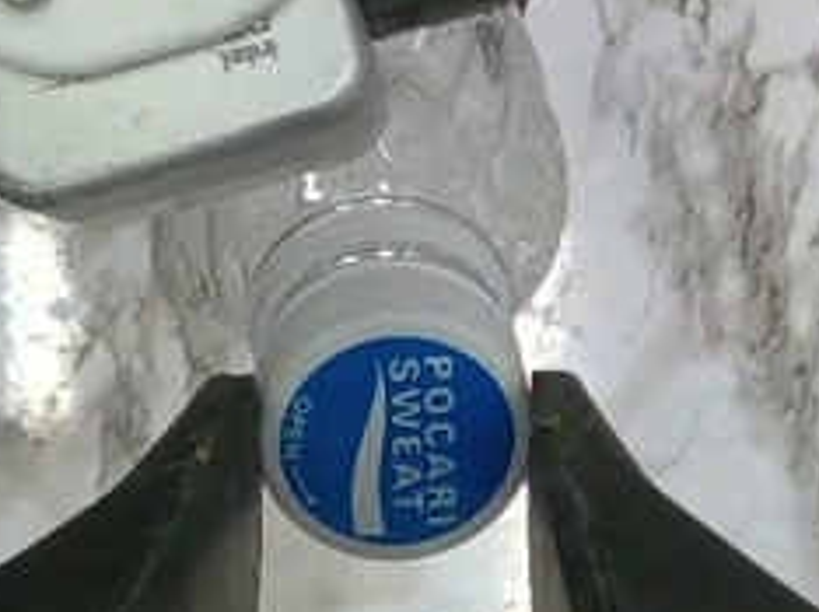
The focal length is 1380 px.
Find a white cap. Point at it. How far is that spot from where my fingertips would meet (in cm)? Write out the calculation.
Where the fingertips would meet: at (401, 402), depth ≈ 14.9 cm
White cap: at (390, 368), depth ≈ 13.8 cm
Forward = object depth − fingertip depth = 13.8 − 14.9 = -1.1 cm
Right of the fingertips ≈ -0.1 cm
Down from the fingertips ≈ -0.5 cm
Total distance = √(forward² + right² + down²) = √((-1.1)² + (-0.1)² + (-0.5)²) = 1.2 cm
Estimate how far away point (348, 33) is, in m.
0.137
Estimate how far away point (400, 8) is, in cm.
14.0
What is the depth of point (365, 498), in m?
0.141
